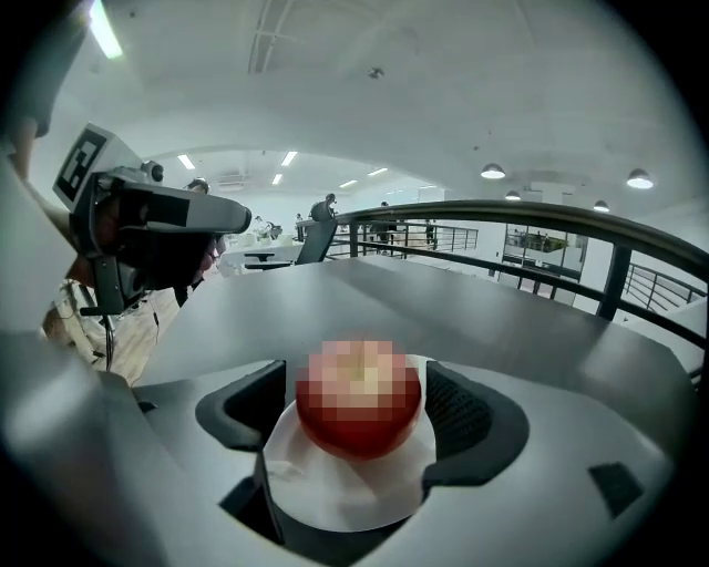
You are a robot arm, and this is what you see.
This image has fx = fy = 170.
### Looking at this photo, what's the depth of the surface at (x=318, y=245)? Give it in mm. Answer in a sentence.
The distance between the lens and the surface at (x=318, y=245) is 1169 mm.

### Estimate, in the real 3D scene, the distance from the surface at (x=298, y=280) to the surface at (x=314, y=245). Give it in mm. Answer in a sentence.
The Euclidean distance from the surface at (x=298, y=280) to the surface at (x=314, y=245) measures 809 mm.

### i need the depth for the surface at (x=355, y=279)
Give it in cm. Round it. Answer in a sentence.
In camera coordinates, the surface at (x=355, y=279) has a depth of 50 cm.

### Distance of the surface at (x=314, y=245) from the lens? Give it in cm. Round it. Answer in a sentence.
From where the picture was taken, the surface at (x=314, y=245) is about 124 cm away.

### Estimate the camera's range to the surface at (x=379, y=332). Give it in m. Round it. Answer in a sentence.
Along the camera's viewing axis, the surface at (x=379, y=332) is 0.25 m out.

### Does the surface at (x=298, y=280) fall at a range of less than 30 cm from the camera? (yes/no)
no

